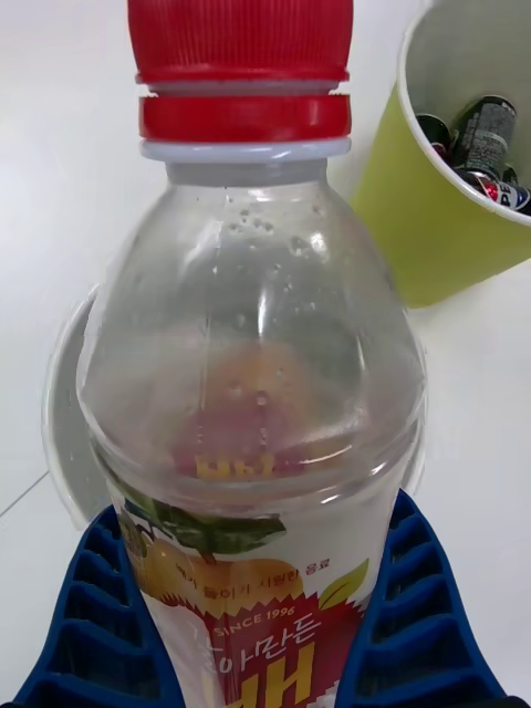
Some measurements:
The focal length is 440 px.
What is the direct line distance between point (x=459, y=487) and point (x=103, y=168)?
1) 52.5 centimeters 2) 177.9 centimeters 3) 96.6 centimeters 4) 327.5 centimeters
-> 1
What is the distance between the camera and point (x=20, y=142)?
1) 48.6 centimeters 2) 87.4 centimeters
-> 1
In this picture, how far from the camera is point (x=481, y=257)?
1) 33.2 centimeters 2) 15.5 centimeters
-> 1
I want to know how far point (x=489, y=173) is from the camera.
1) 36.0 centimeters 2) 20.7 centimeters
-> 1
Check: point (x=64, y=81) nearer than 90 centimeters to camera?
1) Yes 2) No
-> 1
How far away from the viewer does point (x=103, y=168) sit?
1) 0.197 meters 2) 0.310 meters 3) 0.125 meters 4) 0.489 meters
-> 4
